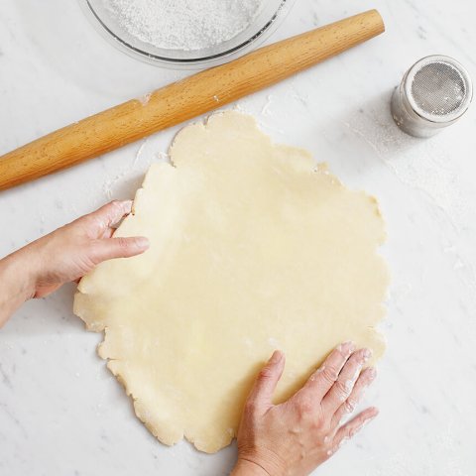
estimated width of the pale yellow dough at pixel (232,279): 13.4 in
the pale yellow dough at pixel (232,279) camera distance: 43.9 in
